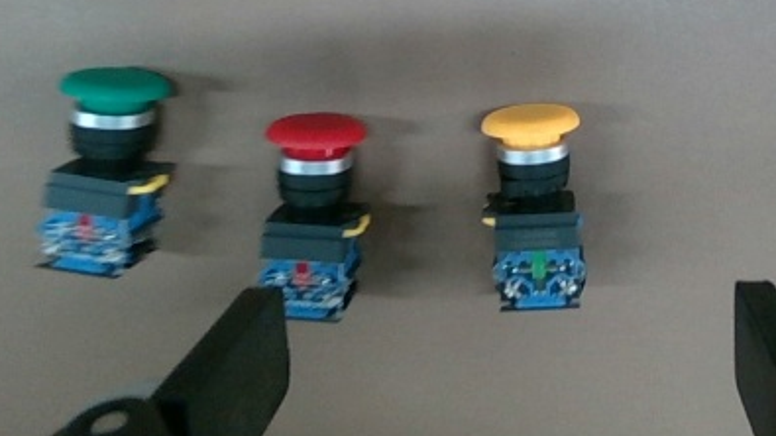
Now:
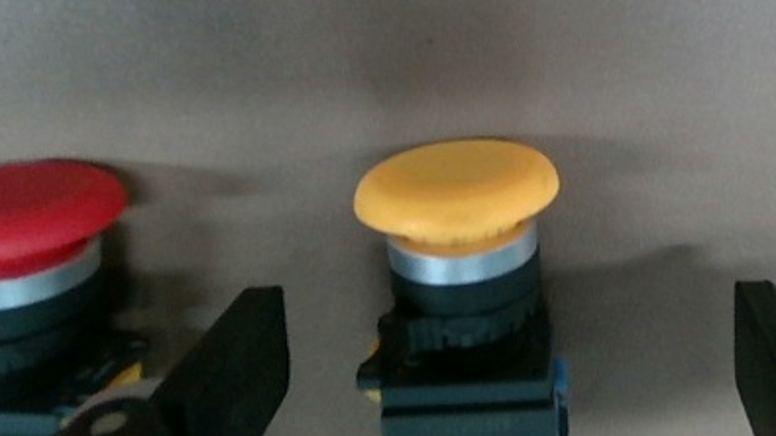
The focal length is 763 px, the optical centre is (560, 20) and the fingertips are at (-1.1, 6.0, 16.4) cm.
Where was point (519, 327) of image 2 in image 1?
[560, 187]
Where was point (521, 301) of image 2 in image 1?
[561, 175]
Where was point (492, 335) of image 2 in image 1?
[548, 191]
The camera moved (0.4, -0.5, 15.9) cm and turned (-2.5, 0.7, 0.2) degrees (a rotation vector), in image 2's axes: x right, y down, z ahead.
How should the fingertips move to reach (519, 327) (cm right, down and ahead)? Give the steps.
In image 1: (560, 187)
Lens distortion: small
With the camera's turn undone = (560, 187) rotated by (2.5, -0.7, -0.2) degrees = (551, 152)
Parallax in y = 152 - 327 = -175 px
Pixels from centre = 152 - 20 = 132 px
Depth = (focal length · move down - pixels from centre · move ahead) / parallax = (763 · (-0.5) - 132 · 15.9) / (-175) = (-381.5 - 2098.8) / (-175) = -2480.3 / (-175) = 14.2 cm
Right of the camera = (x - centre x) · depth / focal length = (519 - 560) · 14.2 / 763 = -0.8 cm
Down from the camera = (y - centre y) · depth / focal length = (327 - 20) · 14.2 / 763 = 5.7 cm
From the fingertips = (right, down, depth) - fingertips = (-0.8, 5.7, 14.2) - (-1.1, 6.0, 16.4) = (0.3, -0.3, -2.2) cm
Is that point where the fingertips would close? yes
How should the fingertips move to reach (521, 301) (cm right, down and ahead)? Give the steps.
In image 1: (561, 175)
Lens distortion: small
With the camera's turn undone = (561, 175) rotated by (2.5, -0.7, -0.2) degrees = (552, 141)
Parallax in y = 141 - 301 = -160 px
Pixels from centre = 141 - 20 = 121 px
Depth = (focal length · move down - pixels from centre · move ahead) / parallax = (763 · (-0.5) - 121 · 15.9) / (-160) = (-381.5 - 1923.9) / (-160) = -2305.4 / (-160) = 14.4 cm
Right of the camera = (x - centre x) · depth / focal length = (521 - 560) · 14.4 / 763 = -0.7 cm
Down from the camera = (y - centre y) · depth / focal length = (301 - 20) · 14.4 / 763 = 5.3 cm
From the fingertips = (right, down, depth) - fingertips = (-0.7, 5.3, 14.4) - (-1.1, 6.0, 16.4) = (0.4, -0.7, -2.0) cm
Is that point where the fingertips would close? yes
